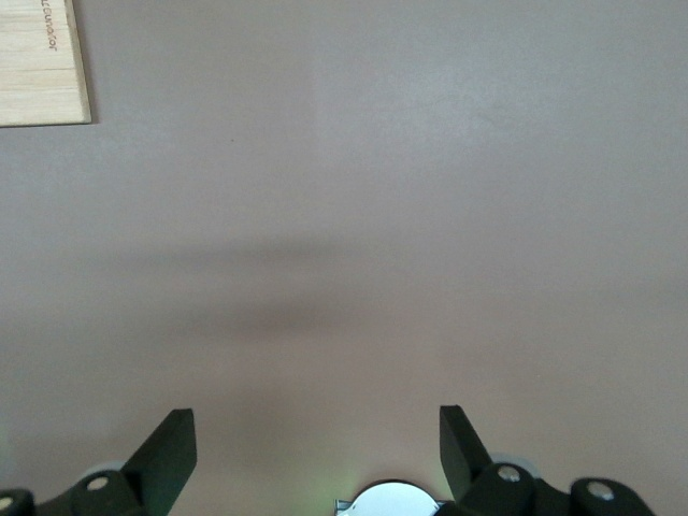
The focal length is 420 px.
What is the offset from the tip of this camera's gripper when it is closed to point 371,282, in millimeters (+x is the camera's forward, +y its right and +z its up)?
(420, 45, 28)

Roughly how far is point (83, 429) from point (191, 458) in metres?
0.666

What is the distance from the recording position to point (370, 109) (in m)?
0.532

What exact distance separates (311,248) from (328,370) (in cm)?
18.5

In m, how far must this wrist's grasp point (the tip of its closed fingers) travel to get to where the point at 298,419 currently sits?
0.517

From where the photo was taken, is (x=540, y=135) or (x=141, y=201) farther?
(x=141, y=201)

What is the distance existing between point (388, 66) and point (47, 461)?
811 mm

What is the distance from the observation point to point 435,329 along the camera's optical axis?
595 millimetres

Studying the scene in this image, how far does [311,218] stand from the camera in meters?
0.568

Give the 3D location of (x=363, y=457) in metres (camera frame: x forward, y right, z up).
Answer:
(0.651, 0.027, -0.311)

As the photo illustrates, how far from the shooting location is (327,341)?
0.608 meters

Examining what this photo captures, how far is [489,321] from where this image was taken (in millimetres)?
589

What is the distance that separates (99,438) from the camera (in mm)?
667

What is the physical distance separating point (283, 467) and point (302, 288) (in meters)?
0.302

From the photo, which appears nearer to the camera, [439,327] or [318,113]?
[318,113]

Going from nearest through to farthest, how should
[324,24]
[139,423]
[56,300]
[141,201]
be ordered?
[324,24] → [141,201] → [56,300] → [139,423]

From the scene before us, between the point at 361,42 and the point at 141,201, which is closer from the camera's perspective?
the point at 361,42

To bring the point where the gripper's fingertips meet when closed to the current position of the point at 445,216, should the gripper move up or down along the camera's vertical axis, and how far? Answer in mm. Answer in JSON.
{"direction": "up", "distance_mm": 118}

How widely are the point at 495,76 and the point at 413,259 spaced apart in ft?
0.830

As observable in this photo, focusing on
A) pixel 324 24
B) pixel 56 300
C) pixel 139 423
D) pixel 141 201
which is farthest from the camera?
pixel 139 423

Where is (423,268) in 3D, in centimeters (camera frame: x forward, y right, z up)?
(57.6, 10.5, -1.2)

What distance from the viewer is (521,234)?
55.9cm

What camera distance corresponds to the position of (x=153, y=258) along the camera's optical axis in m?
0.593

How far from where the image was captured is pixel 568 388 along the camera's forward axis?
0.606 metres

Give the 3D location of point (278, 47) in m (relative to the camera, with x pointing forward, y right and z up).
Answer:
(0.520, -0.085, 0.267)

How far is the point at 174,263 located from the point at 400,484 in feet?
1.560

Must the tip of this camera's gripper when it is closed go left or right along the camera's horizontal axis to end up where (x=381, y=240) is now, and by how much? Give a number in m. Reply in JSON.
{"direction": "right", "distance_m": 0.058}
